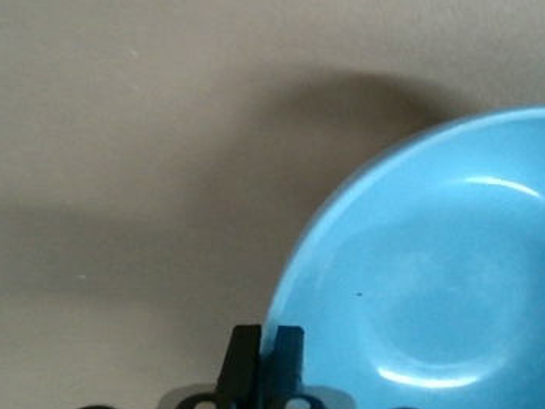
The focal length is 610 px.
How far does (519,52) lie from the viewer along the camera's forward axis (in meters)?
0.190

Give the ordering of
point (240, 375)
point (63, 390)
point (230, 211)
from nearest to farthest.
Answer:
1. point (240, 375)
2. point (230, 211)
3. point (63, 390)

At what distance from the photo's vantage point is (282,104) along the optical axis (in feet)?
0.632

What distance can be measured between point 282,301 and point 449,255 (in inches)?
2.64

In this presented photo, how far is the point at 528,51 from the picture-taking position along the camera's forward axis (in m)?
0.190

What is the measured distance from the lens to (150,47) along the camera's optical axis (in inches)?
7.25

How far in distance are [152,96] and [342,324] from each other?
9.2cm

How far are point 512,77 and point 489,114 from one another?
0.195 feet

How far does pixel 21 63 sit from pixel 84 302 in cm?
8.2

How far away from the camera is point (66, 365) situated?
22.3 centimetres

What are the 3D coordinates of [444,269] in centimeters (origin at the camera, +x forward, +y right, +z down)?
(19.3, 5.5, 2.1)

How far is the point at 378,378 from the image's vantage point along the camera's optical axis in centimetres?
19.8

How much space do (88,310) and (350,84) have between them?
117mm

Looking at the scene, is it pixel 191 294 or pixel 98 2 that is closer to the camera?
pixel 98 2

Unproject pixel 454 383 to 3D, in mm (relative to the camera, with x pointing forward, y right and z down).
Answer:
(202, 60, 58)

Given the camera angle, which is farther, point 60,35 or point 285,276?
point 60,35

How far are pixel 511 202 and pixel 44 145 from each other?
0.147 m

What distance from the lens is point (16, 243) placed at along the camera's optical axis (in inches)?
8.08

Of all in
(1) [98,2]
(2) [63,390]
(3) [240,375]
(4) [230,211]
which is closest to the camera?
(3) [240,375]

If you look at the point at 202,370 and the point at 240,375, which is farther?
the point at 202,370

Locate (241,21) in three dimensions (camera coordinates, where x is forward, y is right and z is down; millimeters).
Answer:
(183, -9, -56)

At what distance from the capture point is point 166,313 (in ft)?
0.715

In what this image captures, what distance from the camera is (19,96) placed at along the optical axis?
0.188 m
